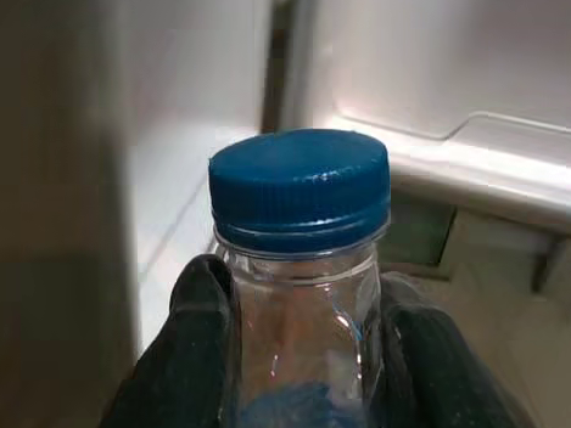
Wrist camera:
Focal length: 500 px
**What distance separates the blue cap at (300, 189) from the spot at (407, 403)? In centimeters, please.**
3.3 cm

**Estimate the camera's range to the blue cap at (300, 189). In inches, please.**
2.9 in

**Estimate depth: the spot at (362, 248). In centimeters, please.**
7.9 cm

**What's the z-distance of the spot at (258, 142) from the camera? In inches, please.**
3.6 in

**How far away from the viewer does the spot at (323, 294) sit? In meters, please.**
0.079 m

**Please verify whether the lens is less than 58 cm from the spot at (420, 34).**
yes

